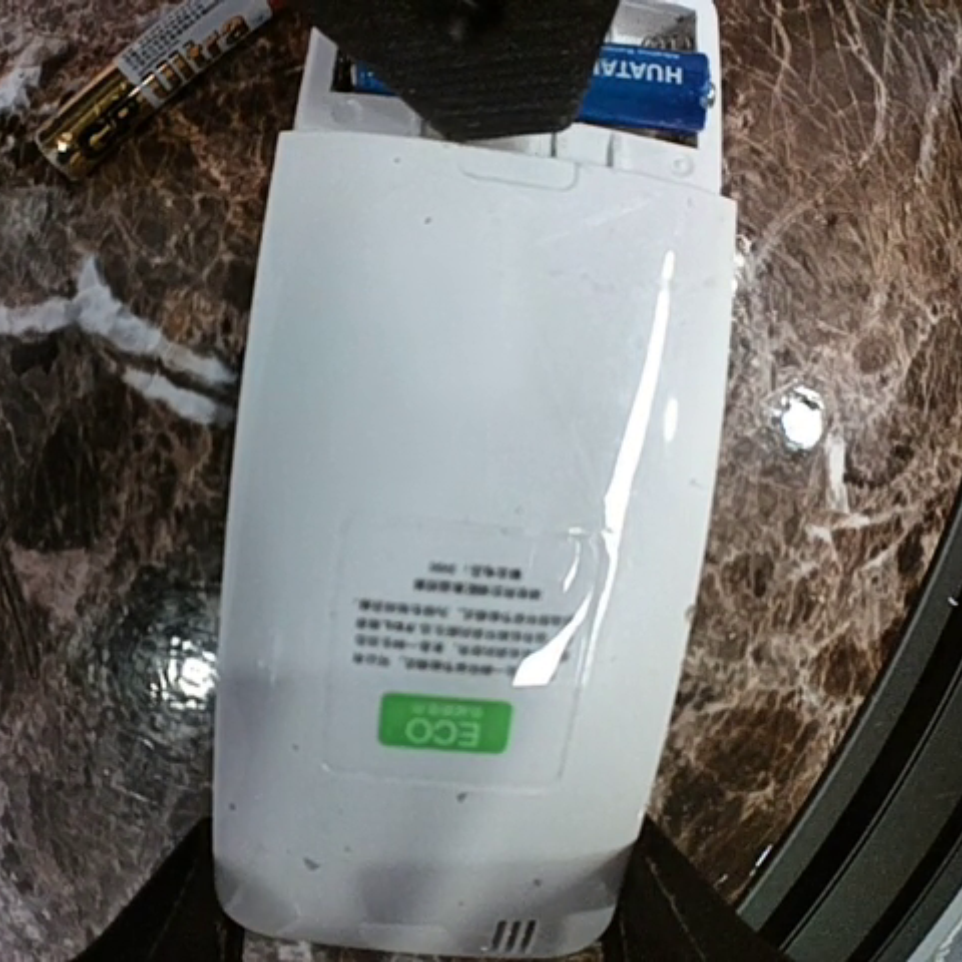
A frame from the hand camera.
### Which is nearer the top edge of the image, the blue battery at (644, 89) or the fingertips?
The blue battery at (644, 89).

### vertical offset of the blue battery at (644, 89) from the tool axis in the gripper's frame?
Up: 10.1 cm.

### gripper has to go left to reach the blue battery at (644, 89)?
No.

